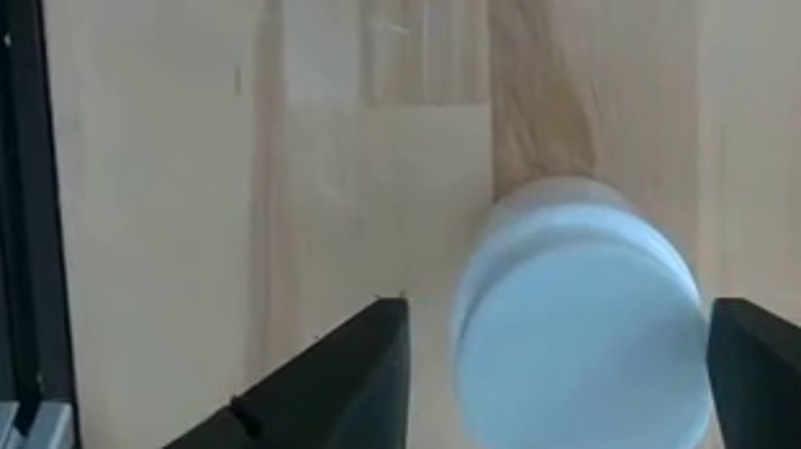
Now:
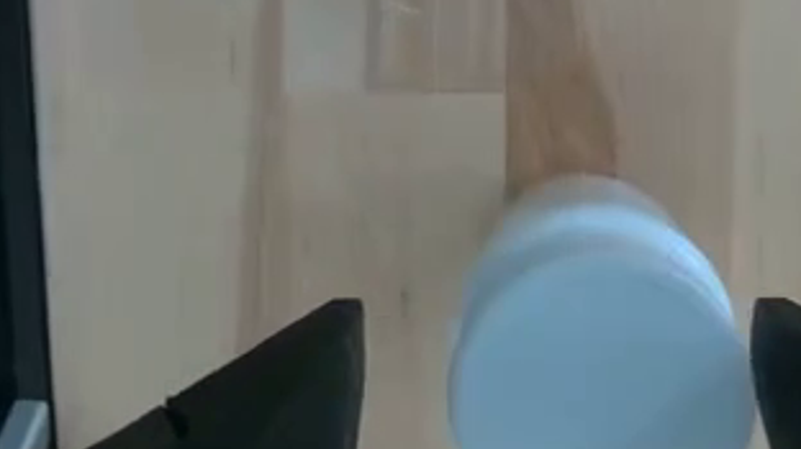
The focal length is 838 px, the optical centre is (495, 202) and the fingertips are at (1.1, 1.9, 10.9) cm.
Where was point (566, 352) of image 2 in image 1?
[556, 332]
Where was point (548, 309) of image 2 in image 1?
[540, 296]
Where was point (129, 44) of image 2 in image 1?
[140, 69]
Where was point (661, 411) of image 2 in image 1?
[637, 381]
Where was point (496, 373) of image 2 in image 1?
[497, 352]
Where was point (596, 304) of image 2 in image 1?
[581, 291]
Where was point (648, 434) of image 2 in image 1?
[627, 400]
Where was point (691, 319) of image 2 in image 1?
[662, 303]
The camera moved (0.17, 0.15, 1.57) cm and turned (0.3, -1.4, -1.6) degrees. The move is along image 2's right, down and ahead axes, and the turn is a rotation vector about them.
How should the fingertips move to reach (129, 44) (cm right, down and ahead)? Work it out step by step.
Match in image 1: (140, 69)
Lens distortion: small
Corrected for the turn = (140, 69) rotated by (-0.3, 1.4, 1.6) degrees = (168, 65)
Shift in x = 168 − 129 = 39 px
Pixels from centre = 168 − 495 = -327 px
Depth = (focal length × move right − pixels from centre × move ahead) ÷ shift = (838 × 0.17 − (-327) × 1.57) ÷ 39 = (142.46 − (-513.39)) ÷ 39 = 655.85 ÷ 39 = 16.8 cm
Right of the camera = (x − centre x) × depth ÷ focal length = (129 − 495) × 16.8 ÷ 838 = -7.3 cm
Down from the camera = (y − centre y) × depth ÷ focal length = (44 − 202) × 16.8 ÷ 838 = -3.2 cm
From the fingertips = (right, down, depth) − fingertips = (-7.3, -3.2, 16.8) − (1.1, 1.9, 10.9) = (-8.4, -5.1, 5.9) cm
Between the fingers? no
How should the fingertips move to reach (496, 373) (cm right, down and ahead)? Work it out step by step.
Match in image 1: (497, 352)
Lens distortion: small, but the point shifts too little to triangulate reliably
Depth by eye ≈ 10.2 cm
Right of the camera = (x − centre x) × depth ÷ focal length = (496 − 495) × 10.2 ÷ 838 = 0.0 cm
Down from the camera = (y − centre y) × depth ÷ focal length = (373 − 202) × 10.2 ÷ 838 = 2.1 cm
From the fingertips = (right, down, depth) − fingertips = (0.0, 2.1, 10.2) − (1.1, 1.9, 10.9) = (-1.1, 0.2, -0.7) cm
Between the fingers? yes
